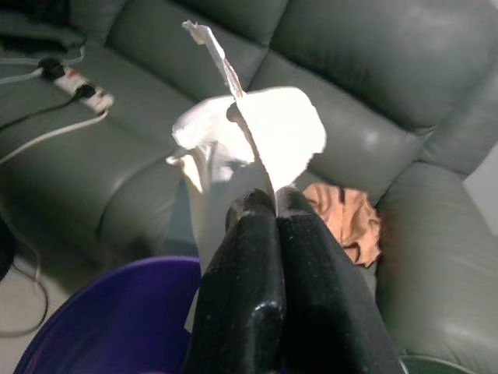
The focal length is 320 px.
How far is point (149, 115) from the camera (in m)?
0.81
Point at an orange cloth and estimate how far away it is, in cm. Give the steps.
Position in the image: (345, 218)
Edges: (327, 184), (379, 255)
Size in pixels = √((379 − 327)² + (255 − 184)²) = 88 px
Actual size ≈ 20.7 cm
Depth = focal length × actual size / size in pixels = 320 × 20.7 / 88 = 75.3 cm
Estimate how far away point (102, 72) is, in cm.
87.2
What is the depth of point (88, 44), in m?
0.97
